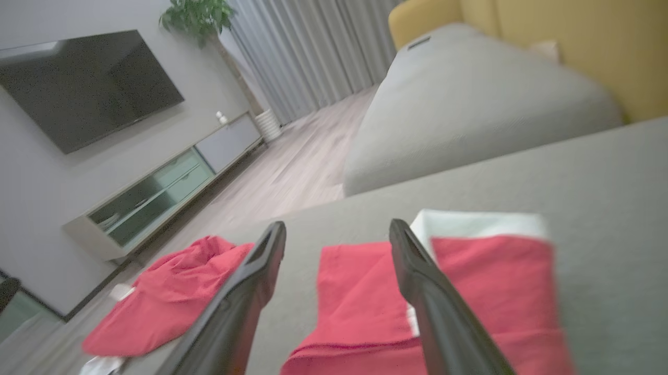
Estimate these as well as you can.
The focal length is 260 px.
**Question:** How do the spot at x=263, y=95 and the spot at x=75, y=75 compare, which is closer to the camera?
**Answer:** spot at x=75, y=75

**Question:** which is deeper the spot at x=206, y=109 or the spot at x=486, y=275
**Answer:** spot at x=206, y=109

**Question:** What's the distance to the spot at x=272, y=77 from the camera position? (in cm) Number only.
**Answer:** 373

**Question:** How far away does the spot at x=134, y=78 sit from the point where this was shot? (in cm) Number only.
**Answer:** 220

**Question:** How far from the camera would you say the spot at x=116, y=128 is? (in cm) Number only.
**Answer:** 201

**Question:** The spot at x=272, y=77 from the spot at x=486, y=275, distance? (in cm) Number only.
**Answer:** 419

